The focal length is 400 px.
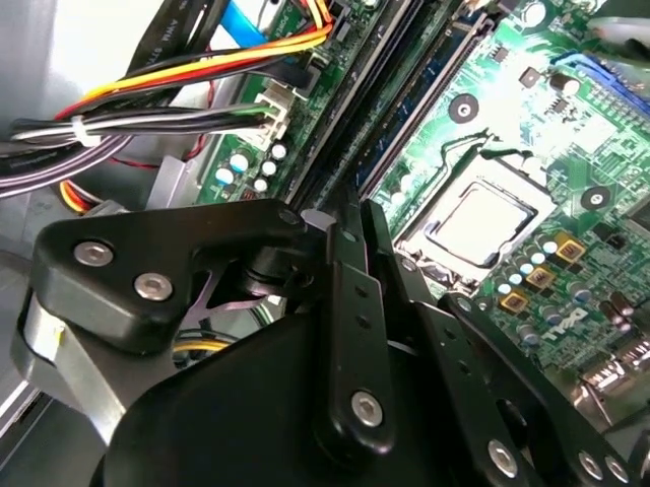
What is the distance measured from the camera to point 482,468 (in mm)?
62

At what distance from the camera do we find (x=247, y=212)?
0.346ft

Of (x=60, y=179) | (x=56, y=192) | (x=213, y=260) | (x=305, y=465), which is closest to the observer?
(x=305, y=465)

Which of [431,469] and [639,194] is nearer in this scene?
[431,469]

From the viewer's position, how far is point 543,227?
0.187 m

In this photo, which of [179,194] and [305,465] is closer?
[305,465]

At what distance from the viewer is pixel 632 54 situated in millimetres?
119

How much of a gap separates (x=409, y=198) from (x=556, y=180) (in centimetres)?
6.4

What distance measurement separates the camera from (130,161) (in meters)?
0.199

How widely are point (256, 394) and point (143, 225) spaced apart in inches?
1.70

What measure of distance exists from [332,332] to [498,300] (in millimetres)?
162

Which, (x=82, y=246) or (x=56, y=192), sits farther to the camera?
(x=56, y=192)

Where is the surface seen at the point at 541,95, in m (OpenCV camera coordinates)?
(0.086, -0.057, 0.157)

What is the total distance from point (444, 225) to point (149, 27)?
0.454 feet

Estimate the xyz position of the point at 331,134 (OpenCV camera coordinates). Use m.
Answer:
(0.003, -0.044, 0.166)

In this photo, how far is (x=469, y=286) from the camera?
8.01 inches

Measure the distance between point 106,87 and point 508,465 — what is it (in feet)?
0.438

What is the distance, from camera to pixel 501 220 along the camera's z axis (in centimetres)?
18.2

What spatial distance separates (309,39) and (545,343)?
20.5 centimetres

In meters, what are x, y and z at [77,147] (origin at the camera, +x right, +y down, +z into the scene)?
(-0.079, -0.030, 0.128)

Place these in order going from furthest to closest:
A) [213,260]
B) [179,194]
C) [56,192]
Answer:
[179,194] → [56,192] → [213,260]

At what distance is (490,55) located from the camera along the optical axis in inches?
5.94

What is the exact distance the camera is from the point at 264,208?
110mm
